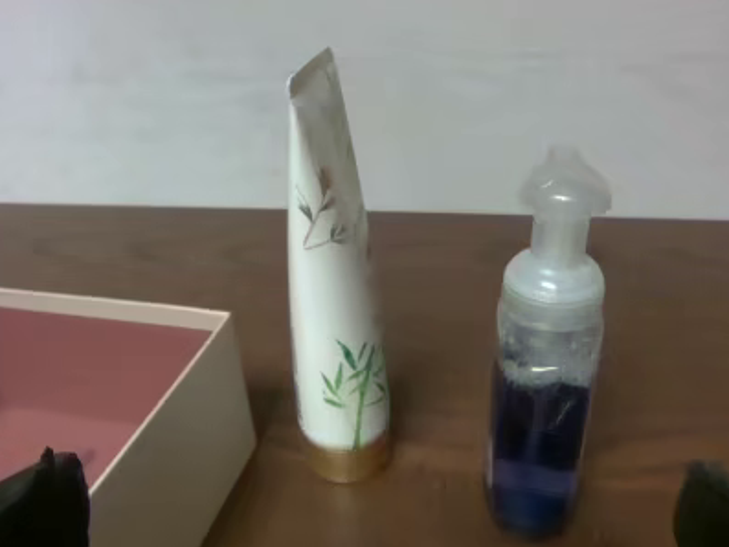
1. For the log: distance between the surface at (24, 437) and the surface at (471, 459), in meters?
I get 0.262 meters.
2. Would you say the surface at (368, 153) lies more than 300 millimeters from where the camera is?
yes
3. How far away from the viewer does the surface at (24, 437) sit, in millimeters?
The camera is 354 millimeters from the surface at (24, 437).
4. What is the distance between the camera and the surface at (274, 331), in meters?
The depth is 0.443 meters.
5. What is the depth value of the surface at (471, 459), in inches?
It's 12.7 inches away.
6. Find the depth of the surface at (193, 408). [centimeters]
The surface at (193, 408) sits about 26.5 centimeters away.
